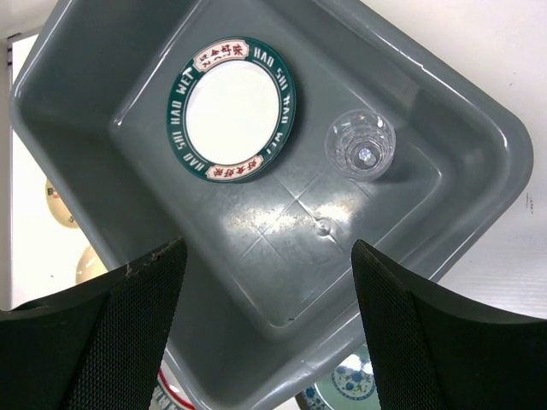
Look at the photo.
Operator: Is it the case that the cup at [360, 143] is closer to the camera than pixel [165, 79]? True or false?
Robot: True.
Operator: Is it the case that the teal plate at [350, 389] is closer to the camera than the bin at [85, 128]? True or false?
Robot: True.
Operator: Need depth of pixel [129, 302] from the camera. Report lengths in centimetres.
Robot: 9.4 centimetres.
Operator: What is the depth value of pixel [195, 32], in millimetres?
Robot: 505 millimetres.
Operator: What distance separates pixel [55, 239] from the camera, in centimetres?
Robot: 61.4 centimetres.
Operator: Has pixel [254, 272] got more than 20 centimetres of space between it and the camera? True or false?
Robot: True.
